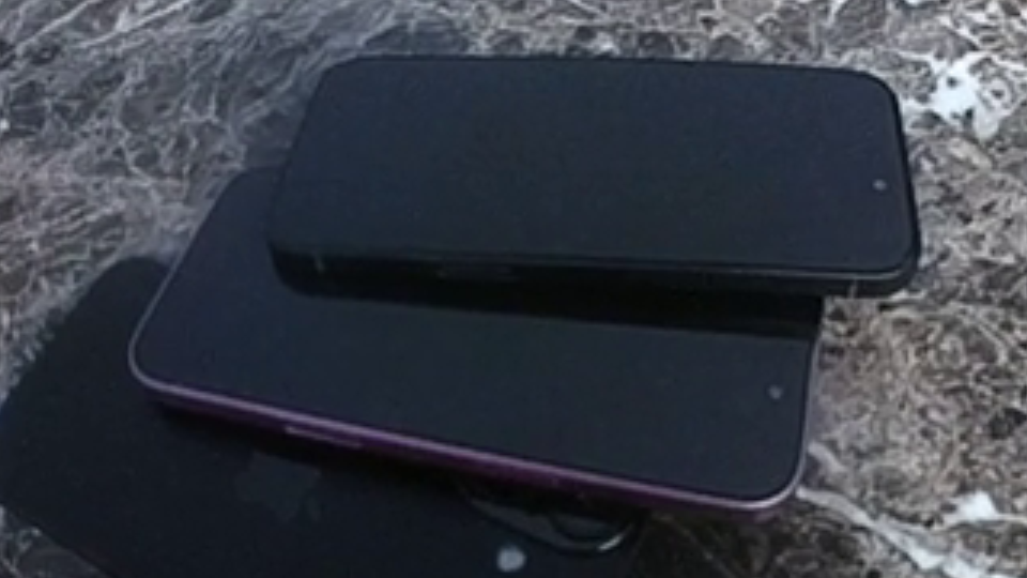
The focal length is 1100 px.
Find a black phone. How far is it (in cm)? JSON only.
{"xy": [550, 171], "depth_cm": 24.9}
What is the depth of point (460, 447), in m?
0.216
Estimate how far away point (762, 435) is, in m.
0.213
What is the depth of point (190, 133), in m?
0.285
